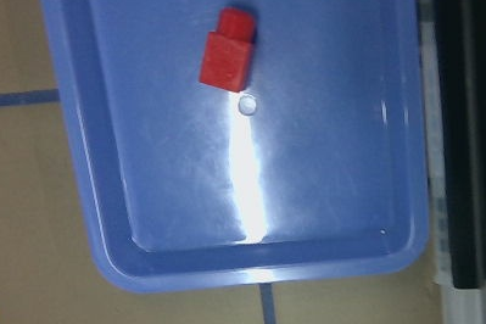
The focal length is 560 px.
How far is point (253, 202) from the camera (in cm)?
46.4
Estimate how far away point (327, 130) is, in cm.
45.1
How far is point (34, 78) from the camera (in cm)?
43.8
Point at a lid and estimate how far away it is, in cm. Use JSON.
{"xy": [292, 177], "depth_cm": 45.9}
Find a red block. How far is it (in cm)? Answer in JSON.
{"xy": [228, 49], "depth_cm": 40.7}
